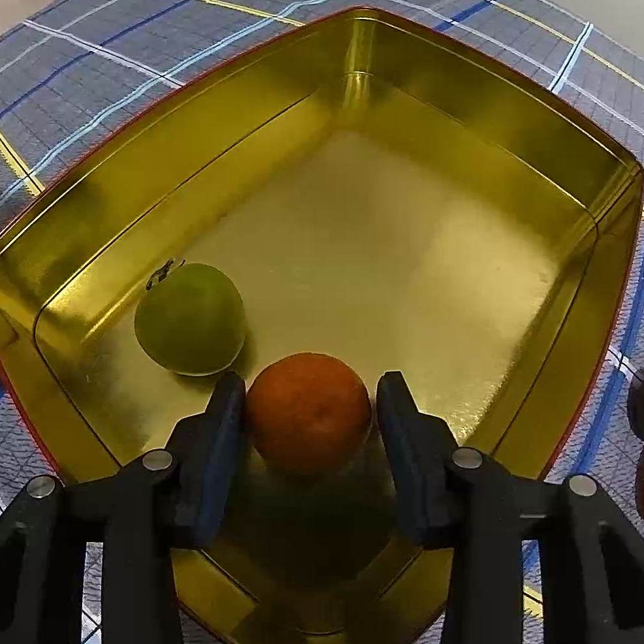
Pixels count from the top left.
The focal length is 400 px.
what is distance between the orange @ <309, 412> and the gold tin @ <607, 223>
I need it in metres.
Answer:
0.170 metres
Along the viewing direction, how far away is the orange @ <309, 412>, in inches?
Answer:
4.0 inches
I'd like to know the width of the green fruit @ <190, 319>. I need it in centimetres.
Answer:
3.6 centimetres
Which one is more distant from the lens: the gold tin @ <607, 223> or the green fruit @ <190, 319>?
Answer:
the gold tin
